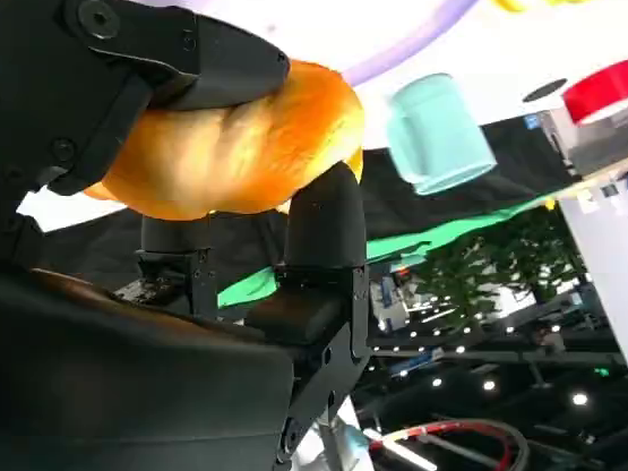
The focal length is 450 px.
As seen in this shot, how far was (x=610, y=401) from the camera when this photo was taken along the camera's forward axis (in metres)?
4.478

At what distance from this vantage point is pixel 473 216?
3.074 ft

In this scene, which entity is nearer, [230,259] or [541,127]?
[230,259]

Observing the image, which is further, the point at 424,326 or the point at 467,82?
the point at 424,326

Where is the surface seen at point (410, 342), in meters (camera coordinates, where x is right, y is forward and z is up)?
(1.261, 5.854, -1.410)

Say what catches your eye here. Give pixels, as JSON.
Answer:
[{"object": "golden loaf", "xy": [233, 145]}]

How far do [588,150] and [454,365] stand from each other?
4283 mm

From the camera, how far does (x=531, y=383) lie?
16.454 feet

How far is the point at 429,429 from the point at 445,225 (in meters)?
5.356

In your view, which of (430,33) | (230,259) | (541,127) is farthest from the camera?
(541,127)

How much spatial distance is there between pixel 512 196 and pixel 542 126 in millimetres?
184

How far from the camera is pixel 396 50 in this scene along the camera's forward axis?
0.981ft

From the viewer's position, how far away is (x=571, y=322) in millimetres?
4789

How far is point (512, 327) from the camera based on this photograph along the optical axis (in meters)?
5.030

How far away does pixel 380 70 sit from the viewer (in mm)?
308

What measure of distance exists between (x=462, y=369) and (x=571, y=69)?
18.176ft

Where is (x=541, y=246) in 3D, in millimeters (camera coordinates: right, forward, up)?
(1977, 3896, -95)

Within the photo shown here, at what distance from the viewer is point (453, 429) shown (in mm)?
5380
